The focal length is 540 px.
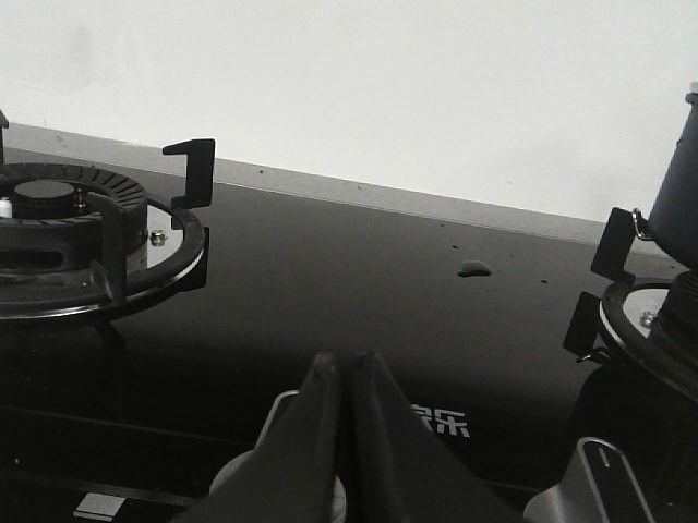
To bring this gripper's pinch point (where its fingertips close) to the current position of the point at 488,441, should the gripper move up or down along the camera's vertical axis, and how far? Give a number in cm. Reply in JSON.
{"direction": "down", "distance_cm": 5.3}

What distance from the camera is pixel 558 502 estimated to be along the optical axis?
0.377 feet

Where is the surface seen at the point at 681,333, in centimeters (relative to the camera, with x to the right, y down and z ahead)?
(18.9, 5.4, 31.0)

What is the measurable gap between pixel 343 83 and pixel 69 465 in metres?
0.425

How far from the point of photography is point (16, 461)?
18.8 cm

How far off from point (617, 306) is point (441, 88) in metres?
0.277

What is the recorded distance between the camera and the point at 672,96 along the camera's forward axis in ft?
1.721

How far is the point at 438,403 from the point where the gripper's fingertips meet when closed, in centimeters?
14.5

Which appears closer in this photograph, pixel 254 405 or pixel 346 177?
pixel 254 405

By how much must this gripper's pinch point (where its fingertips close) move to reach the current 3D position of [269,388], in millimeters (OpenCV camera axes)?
(-35, 34, 125)

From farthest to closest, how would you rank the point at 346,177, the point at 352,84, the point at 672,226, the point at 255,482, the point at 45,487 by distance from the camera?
1. the point at 346,177
2. the point at 352,84
3. the point at 672,226
4. the point at 45,487
5. the point at 255,482

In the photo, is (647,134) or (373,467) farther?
(647,134)

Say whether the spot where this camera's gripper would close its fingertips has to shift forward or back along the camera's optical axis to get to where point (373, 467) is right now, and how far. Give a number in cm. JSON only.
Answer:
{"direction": "back", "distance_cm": 4.2}

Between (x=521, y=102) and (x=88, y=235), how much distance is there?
0.415 meters

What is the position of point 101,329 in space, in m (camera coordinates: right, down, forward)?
(-0.121, 0.044, 0.264)

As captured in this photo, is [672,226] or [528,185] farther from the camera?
[528,185]

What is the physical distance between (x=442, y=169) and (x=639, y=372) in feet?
1.009

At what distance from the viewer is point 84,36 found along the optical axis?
1.718 feet

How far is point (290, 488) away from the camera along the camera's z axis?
0.217 ft

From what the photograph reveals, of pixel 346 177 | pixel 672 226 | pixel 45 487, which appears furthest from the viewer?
pixel 346 177

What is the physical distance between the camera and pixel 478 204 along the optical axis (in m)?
0.564

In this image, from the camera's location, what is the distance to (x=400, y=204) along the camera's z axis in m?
0.522

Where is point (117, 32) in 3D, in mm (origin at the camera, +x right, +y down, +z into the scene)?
(-223, -200, 521)

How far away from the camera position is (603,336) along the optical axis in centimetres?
33.2

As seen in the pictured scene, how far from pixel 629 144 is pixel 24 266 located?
53.2 cm

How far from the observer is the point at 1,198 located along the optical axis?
0.290m

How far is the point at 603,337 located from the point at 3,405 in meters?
0.313
